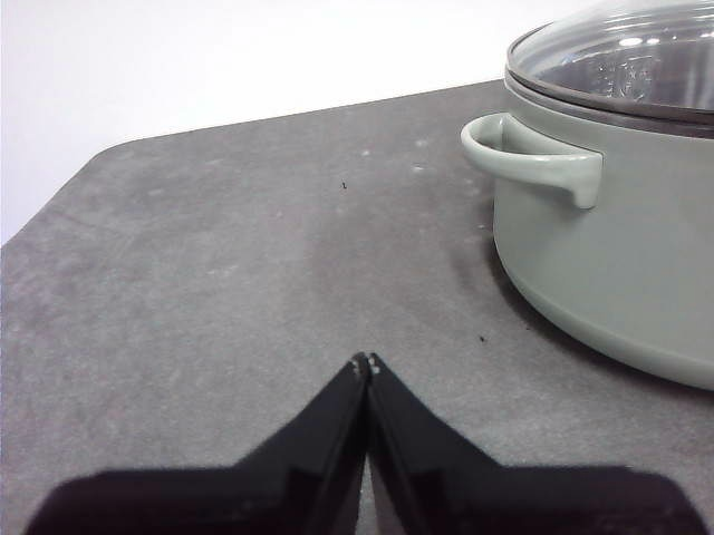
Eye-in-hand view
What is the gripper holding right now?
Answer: The gripper isn't holding anything; its dark fingers are empty.
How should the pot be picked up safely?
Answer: Lift it slowly by its side handles and keep it level so the lid doesn't slide off.
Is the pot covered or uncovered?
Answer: The pot is covered with a clear lid that has a metal rim.
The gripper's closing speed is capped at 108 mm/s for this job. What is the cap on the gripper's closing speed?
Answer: 108 mm/s
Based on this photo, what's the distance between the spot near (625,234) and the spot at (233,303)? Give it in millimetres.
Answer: 266 mm.
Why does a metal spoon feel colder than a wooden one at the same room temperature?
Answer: Metal conducts heat away from your hand faster than wood does.
